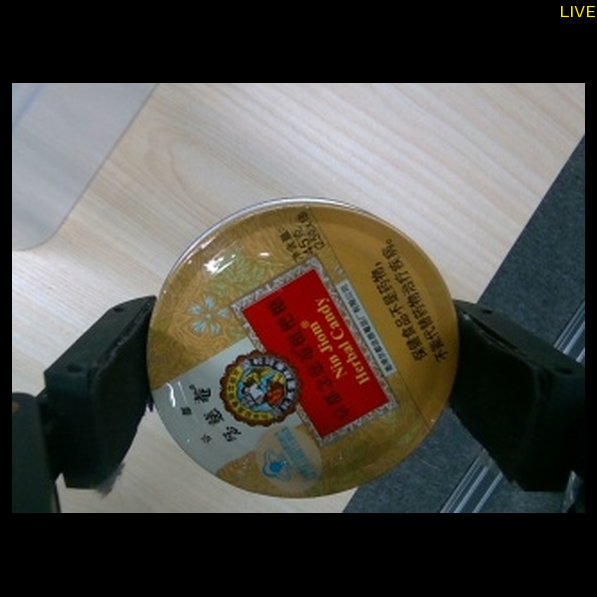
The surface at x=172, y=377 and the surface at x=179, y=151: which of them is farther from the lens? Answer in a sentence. Checking the surface at x=172, y=377 against the surface at x=179, y=151, the farther from the camera turns out to be the surface at x=179, y=151.
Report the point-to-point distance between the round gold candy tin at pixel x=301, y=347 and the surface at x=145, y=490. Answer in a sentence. Taking depth into account, the round gold candy tin at pixel x=301, y=347 and the surface at x=145, y=490 are 21.1 cm apart.
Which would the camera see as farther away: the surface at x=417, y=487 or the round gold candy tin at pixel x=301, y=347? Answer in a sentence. Comparing the round gold candy tin at pixel x=301, y=347 and the surface at x=417, y=487, the more distant object is the surface at x=417, y=487.
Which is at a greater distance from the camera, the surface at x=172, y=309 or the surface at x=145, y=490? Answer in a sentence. Measured from the camera, the farther of the surface at x=172, y=309 and the surface at x=145, y=490 is the surface at x=145, y=490.
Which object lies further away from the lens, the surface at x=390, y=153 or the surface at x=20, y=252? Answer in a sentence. Between the surface at x=390, y=153 and the surface at x=20, y=252, the object deeper in the scene is the surface at x=390, y=153.
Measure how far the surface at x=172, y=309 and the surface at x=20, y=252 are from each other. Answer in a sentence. The straight-line distance between the surface at x=172, y=309 and the surface at x=20, y=252 is 19.9 cm.
